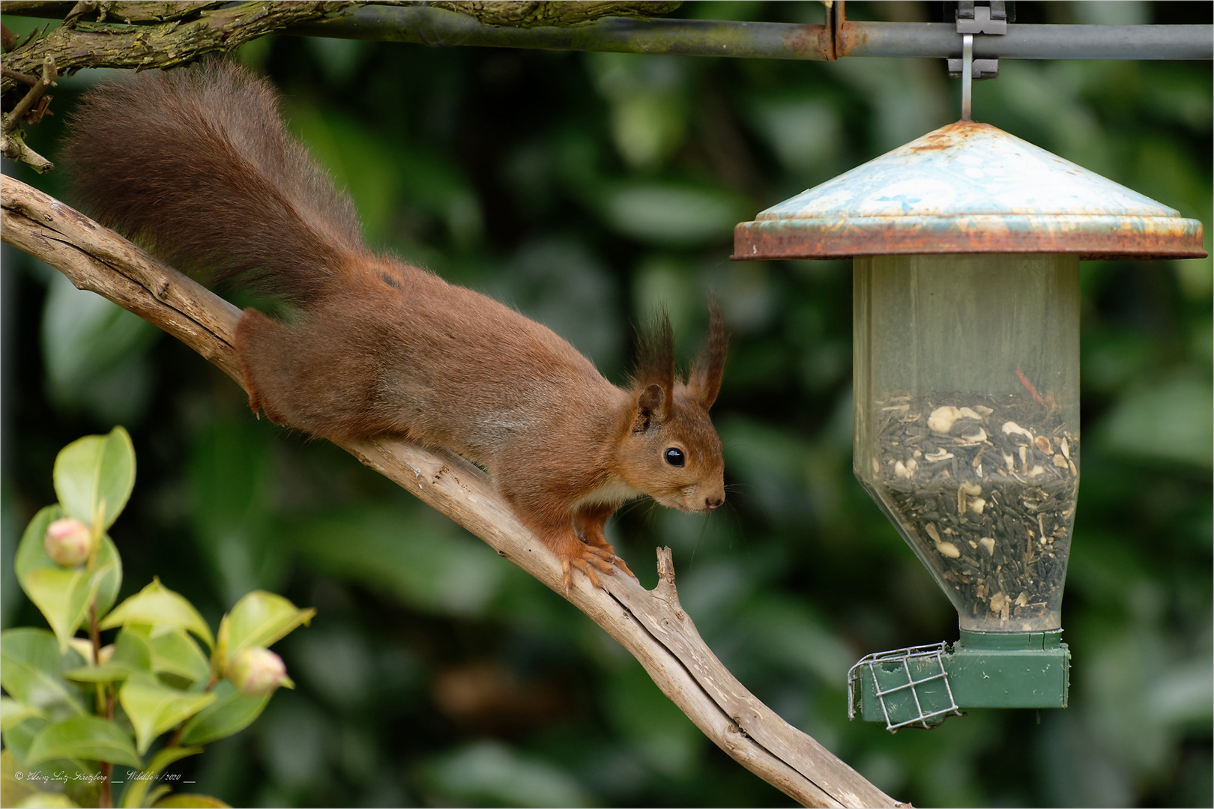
**how long is the hanging bird feeder
Answer in centimetres. Roughly is fine.**
27

**How long is the red squirrel physically in centimetres? Roughly is fine.**
39

**Along its longest axis, how long is the clear plastic seed container in centimetres? Roughly is fine.**
17

**the clear plastic seed container how wide
Answer in centimetres. Roughly is fine.**
10

**Guess how far the wire mesh feeder tray is from the lens. Answer in centimetres. Roughly is fine.**
77

